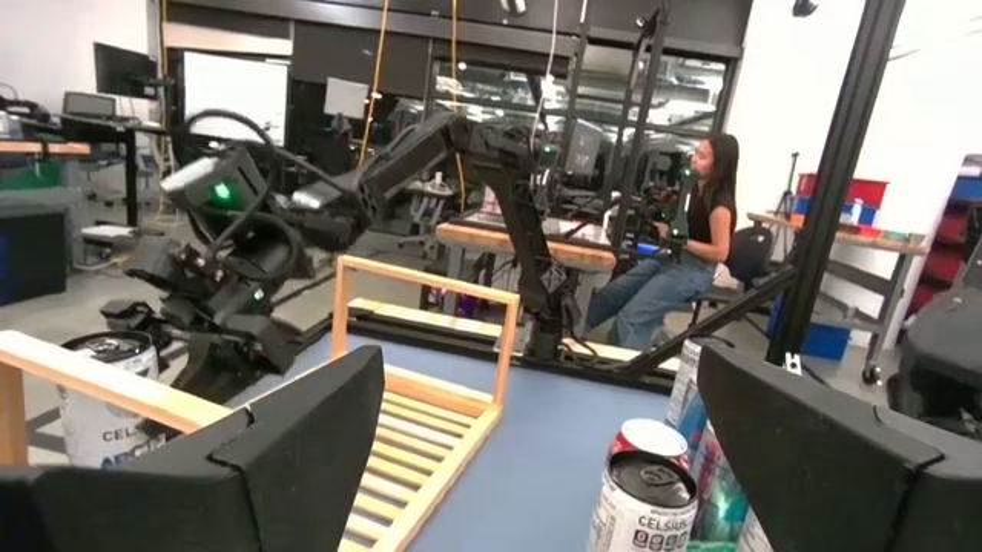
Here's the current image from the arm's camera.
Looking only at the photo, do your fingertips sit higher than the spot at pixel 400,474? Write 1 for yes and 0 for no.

1.

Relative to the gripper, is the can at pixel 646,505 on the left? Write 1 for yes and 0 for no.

0

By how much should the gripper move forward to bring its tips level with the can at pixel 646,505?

0.12 metres.

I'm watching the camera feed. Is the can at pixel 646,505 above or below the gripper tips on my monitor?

Below.

